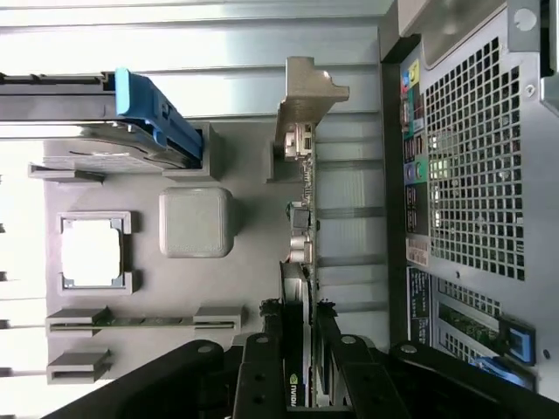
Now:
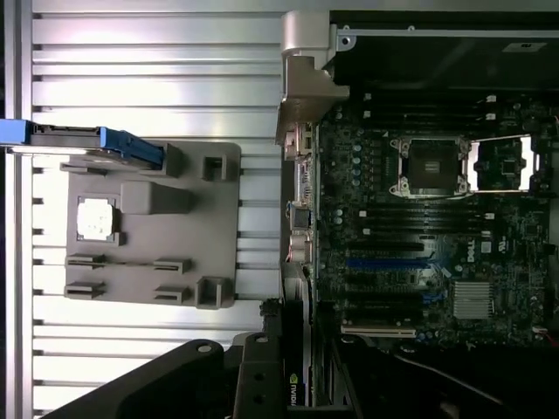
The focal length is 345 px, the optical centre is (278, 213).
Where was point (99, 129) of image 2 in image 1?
[110, 77]
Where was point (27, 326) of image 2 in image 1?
out of view
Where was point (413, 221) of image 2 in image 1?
out of view
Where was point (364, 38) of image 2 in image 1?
out of view
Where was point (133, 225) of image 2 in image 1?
[152, 258]
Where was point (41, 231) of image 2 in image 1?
[4, 276]
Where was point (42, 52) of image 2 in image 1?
out of view
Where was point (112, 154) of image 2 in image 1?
[135, 133]
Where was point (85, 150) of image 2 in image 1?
[80, 127]
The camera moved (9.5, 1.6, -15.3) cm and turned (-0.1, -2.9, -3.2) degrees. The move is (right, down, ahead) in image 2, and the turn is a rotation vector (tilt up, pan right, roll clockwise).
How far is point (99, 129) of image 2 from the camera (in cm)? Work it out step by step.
Match in image 1: (110, 77)
Lens distortion: small
With the camera's turn undone = (110, 77) rotated by (0.1, 2.9, 3.2) degrees = (139, 71)
Disparity in y = 71 − 129 = -58 px
Pixels from centre = 71 − 213 = -142 px
Depth = (focal length × move down − pixels from centre × move ahead) ÷ disparity = (345 × 1.6 − (-142) × (-15.3)) ÷ (-58) = (552 − 2172.6) ÷ (-58) = -1620.6 ÷ (-58) = 27.9 cm
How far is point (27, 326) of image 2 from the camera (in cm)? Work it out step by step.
Match in image 1: out of view, so can't triangulate
Depth ≈ 45.5 cm
